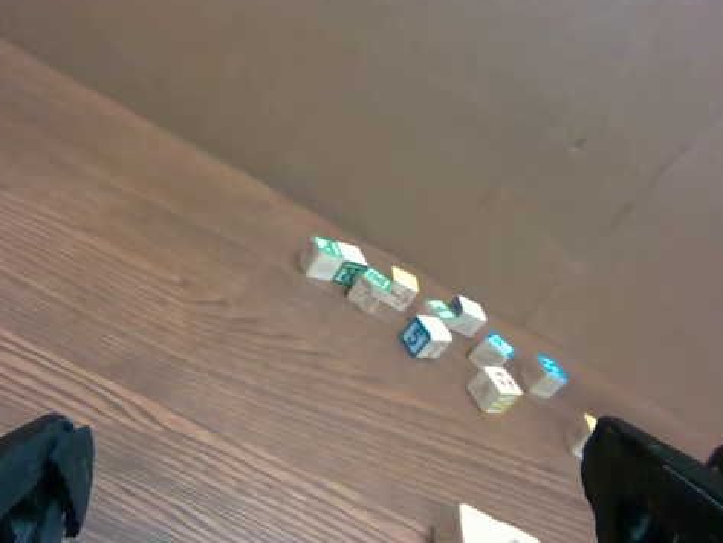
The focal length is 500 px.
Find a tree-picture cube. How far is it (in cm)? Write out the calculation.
Location: (492, 352)
Opposite edges: (479, 367), (505, 341)
Span in pixels = √((505 - 479)² + (367 - 341)²) = 37 px
Real span ≈ 3.7 cm
Distance from the camera = focal length · real span / span in pixels = 500 · 3.7 / 37 = 50.0 cm
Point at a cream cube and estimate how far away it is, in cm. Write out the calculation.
Location: (370, 288)
Opposite edges: (356, 304), (384, 275)
Span in pixels = √((384 - 356)² + (304 - 275)²) = 40 px
Real span ≈ 3.9 cm
Distance from the camera = focal length · real span / span in pixels = 500 · 3.9 / 40 = 48.8 cm
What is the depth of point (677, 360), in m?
0.66
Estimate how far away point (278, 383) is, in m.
0.35
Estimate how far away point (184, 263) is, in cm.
40.3
